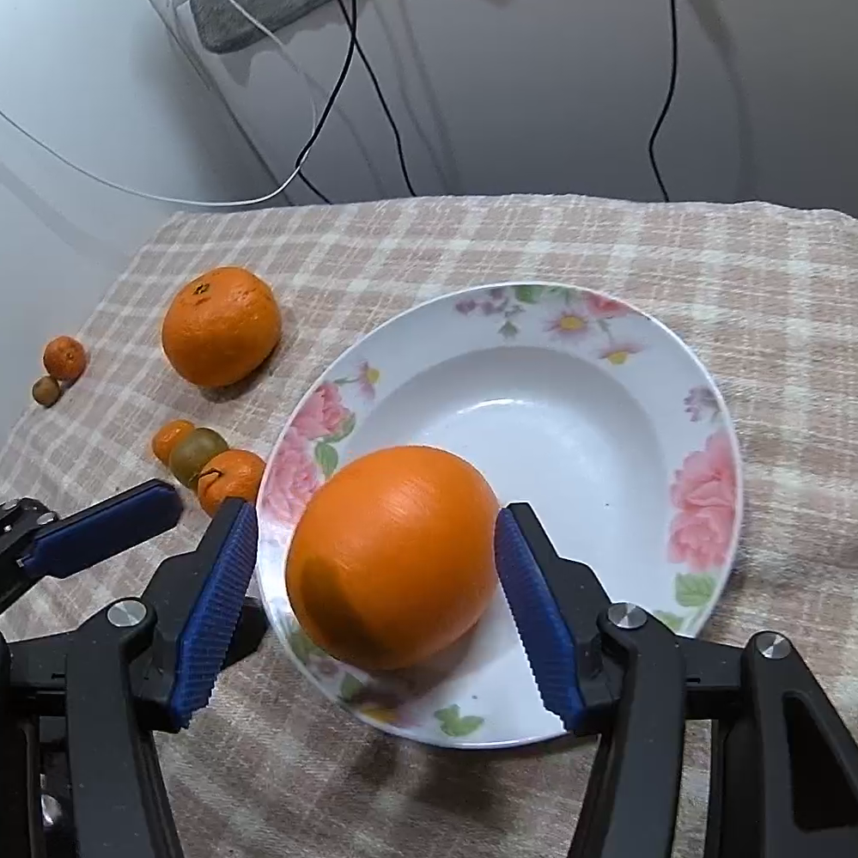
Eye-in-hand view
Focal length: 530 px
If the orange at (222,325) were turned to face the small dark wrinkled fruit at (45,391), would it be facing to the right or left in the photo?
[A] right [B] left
[B]
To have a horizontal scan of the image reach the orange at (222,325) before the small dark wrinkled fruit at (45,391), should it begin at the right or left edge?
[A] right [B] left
[A]
